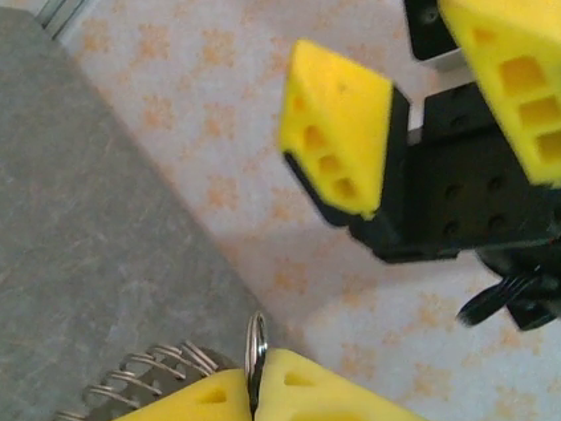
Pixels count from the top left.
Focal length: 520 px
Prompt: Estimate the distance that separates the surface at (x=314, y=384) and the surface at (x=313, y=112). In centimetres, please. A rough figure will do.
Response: about 11 centimeters

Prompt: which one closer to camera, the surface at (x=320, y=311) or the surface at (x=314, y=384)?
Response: the surface at (x=314, y=384)

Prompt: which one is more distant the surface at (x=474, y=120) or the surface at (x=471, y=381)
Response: the surface at (x=471, y=381)

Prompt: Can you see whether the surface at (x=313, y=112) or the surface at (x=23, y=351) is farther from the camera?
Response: the surface at (x=23, y=351)

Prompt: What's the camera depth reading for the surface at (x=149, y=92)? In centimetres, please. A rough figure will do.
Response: about 70 centimeters

